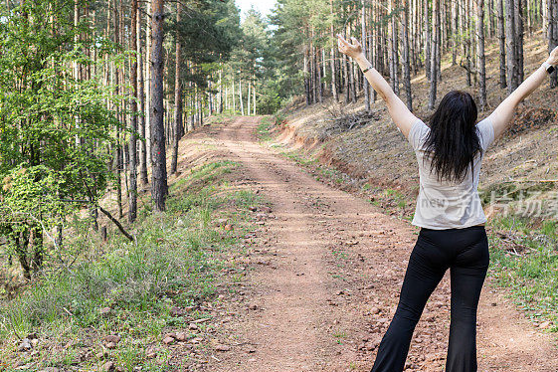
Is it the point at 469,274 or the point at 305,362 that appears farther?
the point at 305,362

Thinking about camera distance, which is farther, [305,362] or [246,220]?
[246,220]

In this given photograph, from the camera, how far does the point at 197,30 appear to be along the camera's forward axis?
21994 mm

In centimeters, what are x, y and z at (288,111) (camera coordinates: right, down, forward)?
(94, -742, 5240)

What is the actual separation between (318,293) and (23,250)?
7856mm

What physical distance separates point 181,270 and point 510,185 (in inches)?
321

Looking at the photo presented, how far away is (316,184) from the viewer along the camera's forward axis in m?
18.2

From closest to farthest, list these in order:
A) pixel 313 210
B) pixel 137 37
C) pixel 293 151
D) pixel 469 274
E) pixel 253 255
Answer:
pixel 469 274 → pixel 253 255 → pixel 313 210 → pixel 137 37 → pixel 293 151

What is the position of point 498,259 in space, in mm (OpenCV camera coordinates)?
(3373, 1133, 8195)

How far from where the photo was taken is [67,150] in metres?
12.7

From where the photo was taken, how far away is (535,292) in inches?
259

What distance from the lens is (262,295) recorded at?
272 inches

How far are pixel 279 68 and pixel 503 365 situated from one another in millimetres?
57686

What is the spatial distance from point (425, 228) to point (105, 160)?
1177 centimetres

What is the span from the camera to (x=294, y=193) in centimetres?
1576

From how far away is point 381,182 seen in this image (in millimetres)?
16667

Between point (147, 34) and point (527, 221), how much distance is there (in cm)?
1781

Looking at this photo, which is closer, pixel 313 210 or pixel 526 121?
pixel 313 210

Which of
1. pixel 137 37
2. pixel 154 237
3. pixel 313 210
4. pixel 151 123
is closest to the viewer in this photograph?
pixel 154 237

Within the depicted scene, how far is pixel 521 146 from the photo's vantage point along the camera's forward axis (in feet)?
49.7

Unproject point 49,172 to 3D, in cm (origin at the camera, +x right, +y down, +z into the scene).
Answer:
(-520, -31, 1136)

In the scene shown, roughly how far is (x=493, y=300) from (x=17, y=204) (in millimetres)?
8901

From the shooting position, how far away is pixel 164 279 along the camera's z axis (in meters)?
6.71
